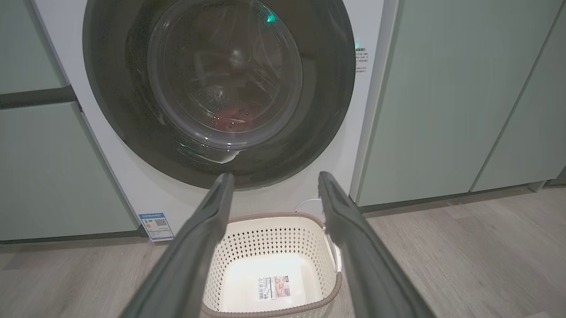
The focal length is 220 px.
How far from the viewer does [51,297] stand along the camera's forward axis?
0.552 meters

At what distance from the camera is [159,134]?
44.9 cm

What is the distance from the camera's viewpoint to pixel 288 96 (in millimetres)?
465

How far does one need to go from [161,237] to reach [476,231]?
3.246 feet

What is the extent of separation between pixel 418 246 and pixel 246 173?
55.8 cm

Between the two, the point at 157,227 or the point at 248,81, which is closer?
the point at 248,81

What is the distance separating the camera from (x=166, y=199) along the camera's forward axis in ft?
1.851

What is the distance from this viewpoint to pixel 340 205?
0.084 m

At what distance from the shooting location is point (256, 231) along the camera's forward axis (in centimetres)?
58.6

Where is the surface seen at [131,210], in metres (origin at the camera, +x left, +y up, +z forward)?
(0.405, -0.162, 0.579)

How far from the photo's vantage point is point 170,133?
0.460 meters

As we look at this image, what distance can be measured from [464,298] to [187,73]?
82.0cm

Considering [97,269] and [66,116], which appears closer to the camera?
[66,116]

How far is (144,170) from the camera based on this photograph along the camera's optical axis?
0.509 metres

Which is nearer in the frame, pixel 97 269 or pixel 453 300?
pixel 453 300

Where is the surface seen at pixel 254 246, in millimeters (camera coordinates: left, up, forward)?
(74, -267, 604)

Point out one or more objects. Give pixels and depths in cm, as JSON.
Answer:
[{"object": "door", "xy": [110, 111], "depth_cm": 39.7}]

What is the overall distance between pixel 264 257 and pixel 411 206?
555 millimetres
